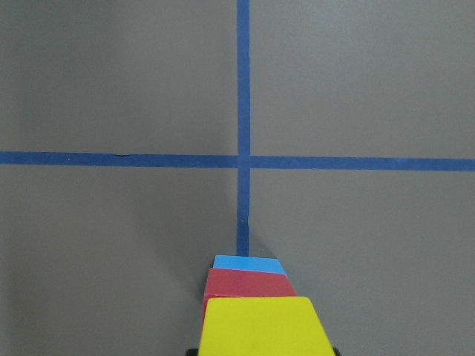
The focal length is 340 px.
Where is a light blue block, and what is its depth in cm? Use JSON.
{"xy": [249, 263], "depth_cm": 25.3}
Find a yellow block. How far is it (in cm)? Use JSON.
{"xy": [260, 326], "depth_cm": 14.9}
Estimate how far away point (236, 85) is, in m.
0.274
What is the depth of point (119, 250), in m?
0.274
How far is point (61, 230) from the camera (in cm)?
27.2
